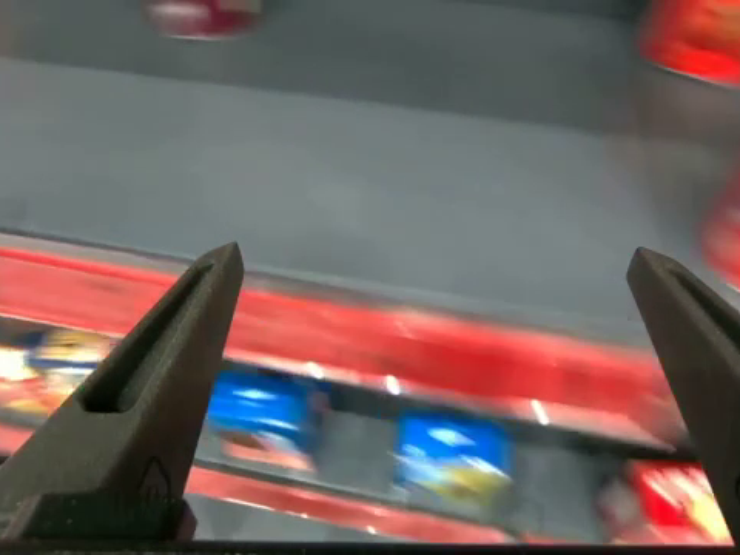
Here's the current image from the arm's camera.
Q1. Is the spot at pixel (617, 247) nearer to the camera than the spot at pixel (219, 284), or the other way round? Use a full sentence.
A1. Out of the spot at pixel (219, 284) and the spot at pixel (617, 247), closest to the camera is the spot at pixel (219, 284).

Q2. For this photo, is the spot at pixel (685, 43) or the spot at pixel (395, 181) closer to the camera? Use a full sentence.
A2. Comparing the spot at pixel (685, 43) and the spot at pixel (395, 181), the smaller distance from the camera belongs to the spot at pixel (395, 181).

Q3. what depth is the spot at pixel (433, 104) at
Answer in centimeters. Round it. Use a full sentence.
A3. The distance between the lens and the spot at pixel (433, 104) is 33 cm.

